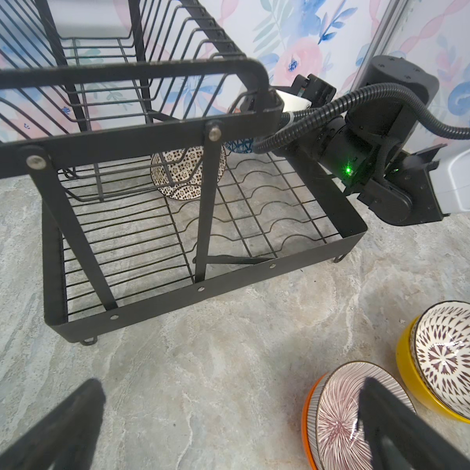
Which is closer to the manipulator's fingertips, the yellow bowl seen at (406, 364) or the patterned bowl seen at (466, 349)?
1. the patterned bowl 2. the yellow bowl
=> 2
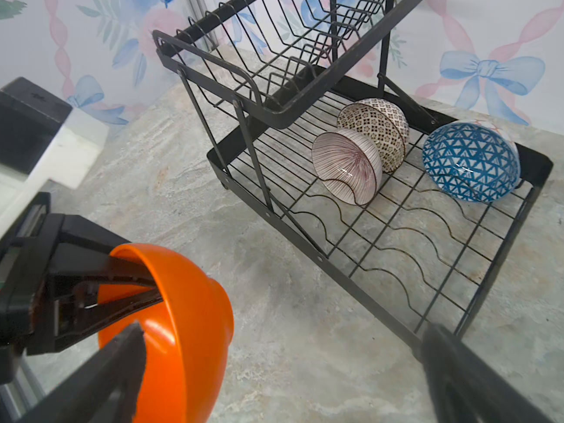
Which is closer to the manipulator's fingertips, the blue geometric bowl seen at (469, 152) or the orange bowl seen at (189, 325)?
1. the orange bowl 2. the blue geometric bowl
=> 1
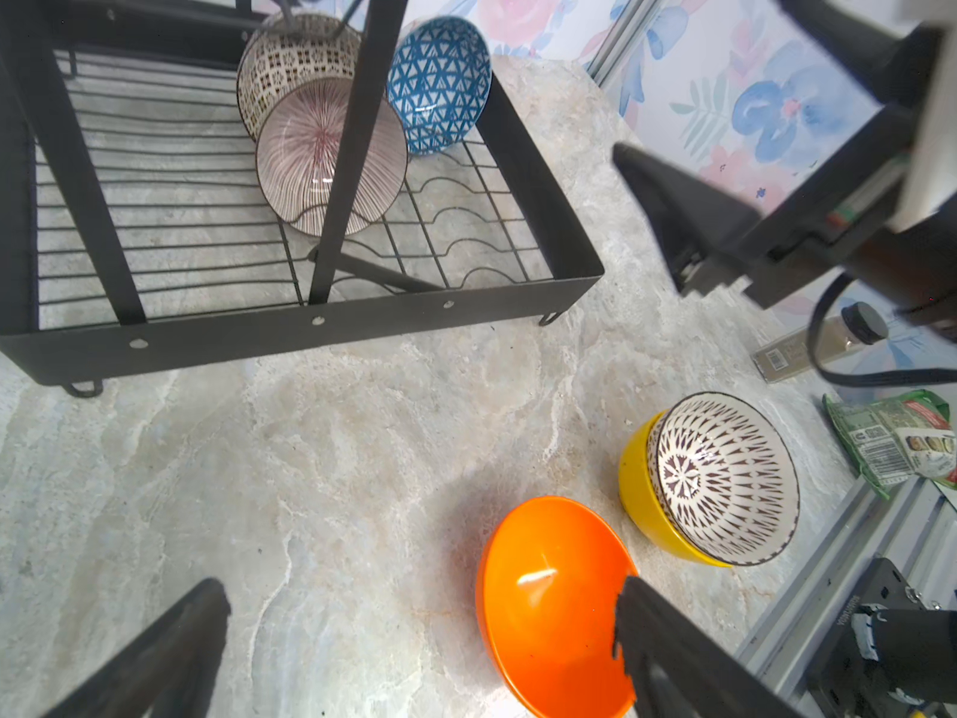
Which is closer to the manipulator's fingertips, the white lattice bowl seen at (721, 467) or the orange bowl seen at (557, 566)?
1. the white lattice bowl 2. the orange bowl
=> 2
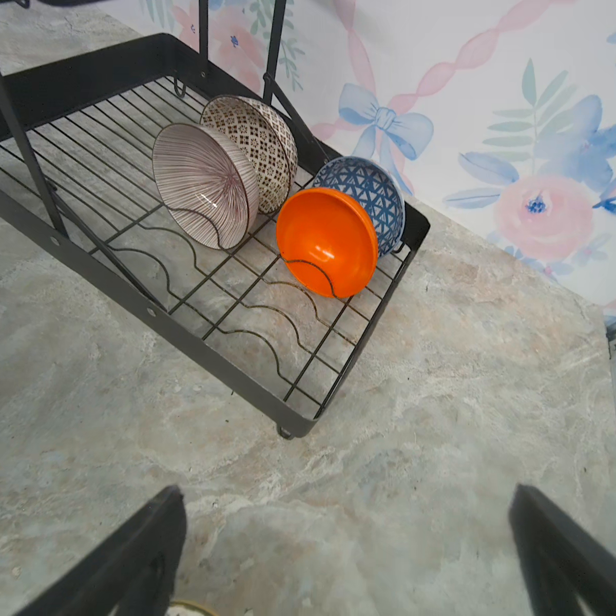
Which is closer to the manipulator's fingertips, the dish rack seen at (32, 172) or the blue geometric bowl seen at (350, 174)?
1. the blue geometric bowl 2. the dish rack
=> 2
